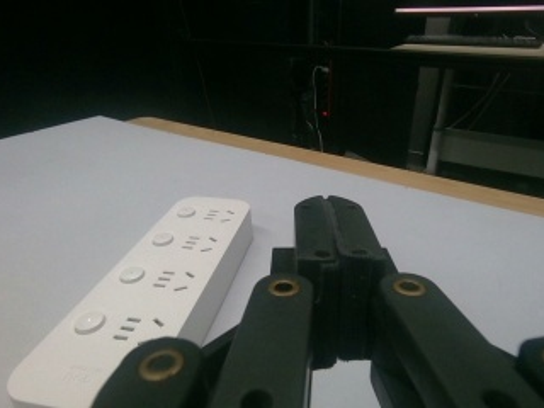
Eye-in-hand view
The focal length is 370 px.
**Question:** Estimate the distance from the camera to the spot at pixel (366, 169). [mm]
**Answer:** Its depth is about 517mm.

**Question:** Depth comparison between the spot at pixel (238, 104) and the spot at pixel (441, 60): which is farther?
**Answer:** It would be the spot at pixel (238, 104).

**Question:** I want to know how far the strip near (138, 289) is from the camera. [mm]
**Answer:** Roughly 234mm from the viewpoint.

